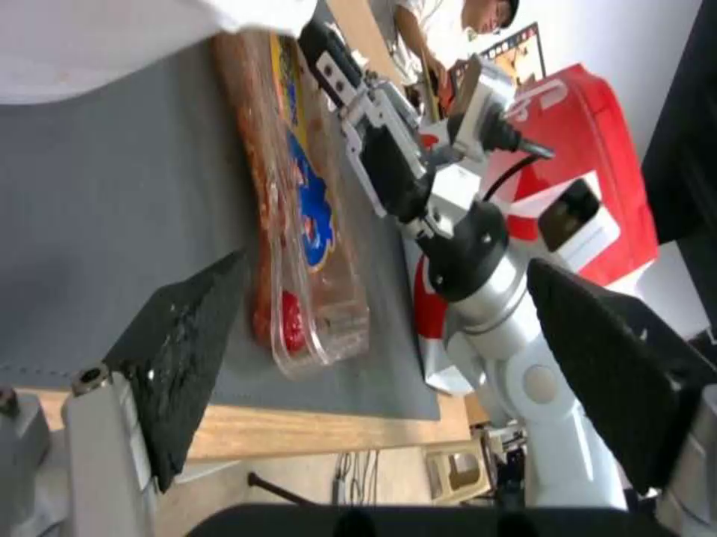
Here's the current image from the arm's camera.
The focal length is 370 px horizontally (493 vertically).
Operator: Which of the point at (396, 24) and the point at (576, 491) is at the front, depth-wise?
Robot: The point at (576, 491).
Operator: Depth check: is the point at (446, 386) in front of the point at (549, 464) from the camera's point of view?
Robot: No.
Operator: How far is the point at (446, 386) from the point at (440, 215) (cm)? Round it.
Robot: Approx. 32 centimetres.
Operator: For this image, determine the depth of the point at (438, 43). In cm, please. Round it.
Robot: Approx. 218 centimetres.
